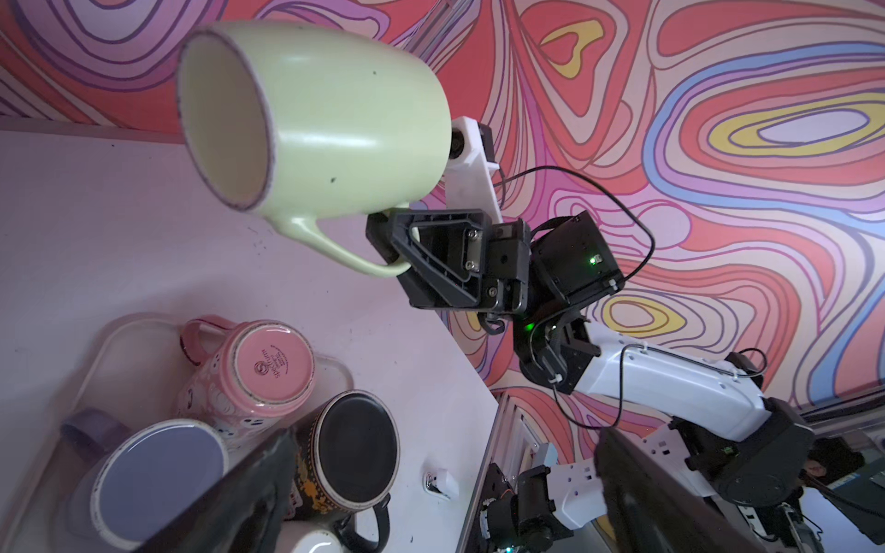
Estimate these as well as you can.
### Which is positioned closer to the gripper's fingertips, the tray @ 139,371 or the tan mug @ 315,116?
The tan mug.

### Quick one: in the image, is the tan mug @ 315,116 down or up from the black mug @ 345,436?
Up.

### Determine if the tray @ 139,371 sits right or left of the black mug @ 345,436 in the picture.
Left.

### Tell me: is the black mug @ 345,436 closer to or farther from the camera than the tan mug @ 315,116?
Farther.

